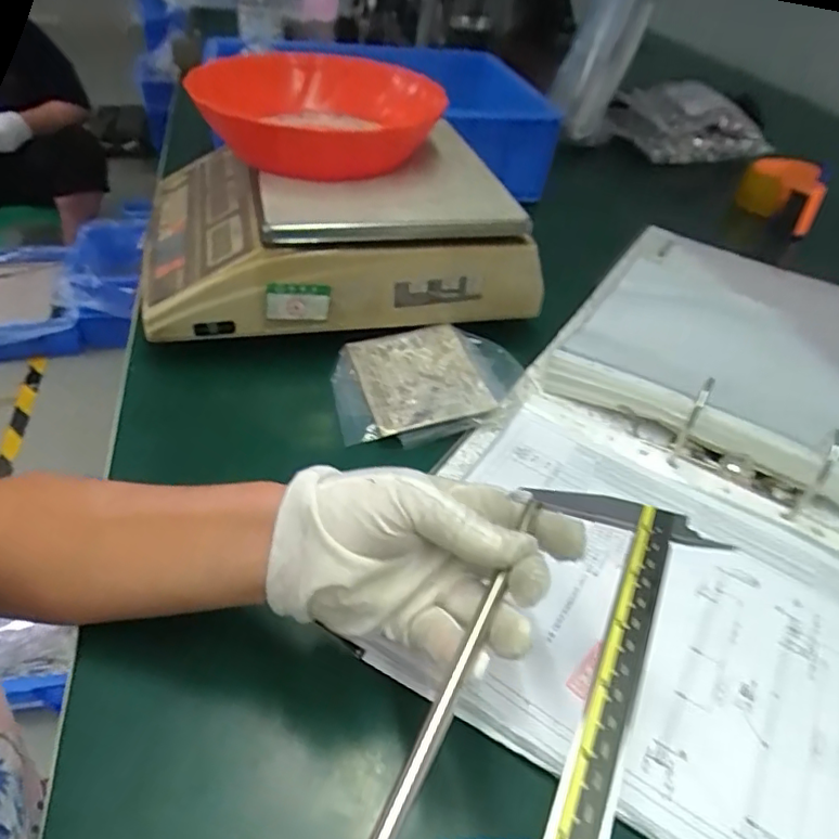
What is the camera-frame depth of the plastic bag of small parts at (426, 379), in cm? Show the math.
Edge pixels: (335, 406), (523, 368)
True size across the view ≈ 15.3 cm
Apparent size = √((523 − 335)² + (406 − 368)²) = 192 px
Focal length ≈ 610 px
Depth = focal length × true size / apparent size = 610 × 15.3 / 192 = 48.6 cm
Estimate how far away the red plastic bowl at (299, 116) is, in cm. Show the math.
Edge pixels: (183, 87), (447, 105)
True size across the view ≈ 22.0 cm
Apparent size = √((447 − 183)² + (105 − 87)²) = 265 px
Depth = focal length × true size / apparent size = 610 × 22.0 / 265 = 50.6 cm
